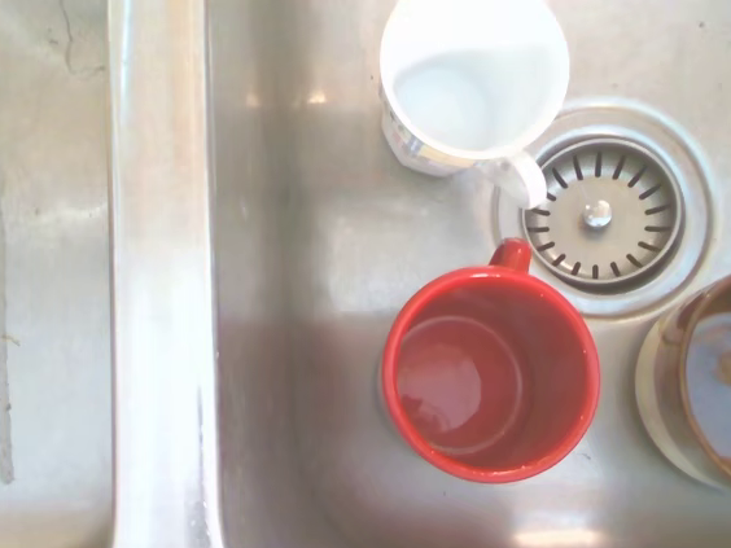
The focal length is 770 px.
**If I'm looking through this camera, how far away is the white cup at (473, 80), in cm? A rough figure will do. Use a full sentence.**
Relative to the camera, the white cup at (473, 80) sits at a depth of 42 centimeters.

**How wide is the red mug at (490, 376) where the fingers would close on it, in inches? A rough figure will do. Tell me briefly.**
The red mug at (490, 376) has a width of 4 inches.

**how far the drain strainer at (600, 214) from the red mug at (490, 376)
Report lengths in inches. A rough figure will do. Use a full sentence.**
The distance separating the drain strainer at (600, 214) and the red mug at (490, 376) is roughly 4 inches.

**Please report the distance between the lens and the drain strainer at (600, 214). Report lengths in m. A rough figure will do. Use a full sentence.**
From the lens, the drain strainer at (600, 214) is about 0.43 meters away.

